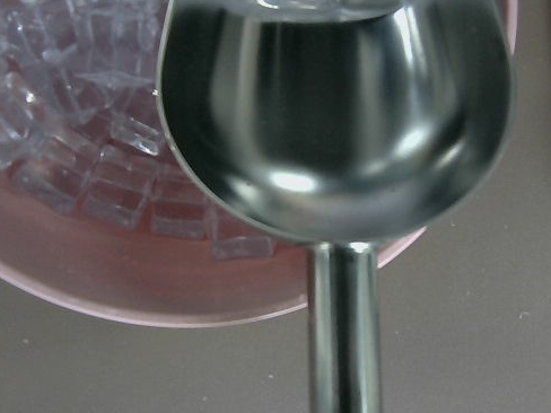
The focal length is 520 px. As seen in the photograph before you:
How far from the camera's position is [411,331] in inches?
10.38

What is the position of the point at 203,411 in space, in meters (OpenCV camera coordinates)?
(-0.034, 0.097, 0.251)

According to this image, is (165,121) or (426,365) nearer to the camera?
(165,121)

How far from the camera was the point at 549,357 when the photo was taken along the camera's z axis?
27.5 cm

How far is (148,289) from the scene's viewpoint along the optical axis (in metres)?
0.191

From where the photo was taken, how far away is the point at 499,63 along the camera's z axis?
6.33 inches

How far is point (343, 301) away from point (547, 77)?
0.709ft

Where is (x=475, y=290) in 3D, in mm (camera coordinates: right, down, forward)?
(104, 44, 267)

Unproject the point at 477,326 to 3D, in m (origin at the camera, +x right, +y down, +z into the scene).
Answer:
(0.105, 0.062, 0.268)

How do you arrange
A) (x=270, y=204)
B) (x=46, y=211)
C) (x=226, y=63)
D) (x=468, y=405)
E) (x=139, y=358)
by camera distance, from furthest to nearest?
(x=468, y=405), (x=139, y=358), (x=46, y=211), (x=226, y=63), (x=270, y=204)

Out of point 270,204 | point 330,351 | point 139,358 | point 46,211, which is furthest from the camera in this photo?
point 139,358

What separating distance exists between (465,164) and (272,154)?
0.059m

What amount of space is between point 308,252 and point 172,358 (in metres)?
0.143

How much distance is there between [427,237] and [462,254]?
0.021 m

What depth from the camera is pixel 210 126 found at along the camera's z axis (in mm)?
165

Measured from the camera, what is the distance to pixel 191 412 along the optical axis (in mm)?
250

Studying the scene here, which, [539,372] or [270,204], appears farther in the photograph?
[539,372]

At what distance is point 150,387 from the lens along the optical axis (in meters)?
0.247

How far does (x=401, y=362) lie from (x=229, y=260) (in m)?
0.112

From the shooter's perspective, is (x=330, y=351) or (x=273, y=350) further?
(x=273, y=350)

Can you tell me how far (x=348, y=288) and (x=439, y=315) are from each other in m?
0.165

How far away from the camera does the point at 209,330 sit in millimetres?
249

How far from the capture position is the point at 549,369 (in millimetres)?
275
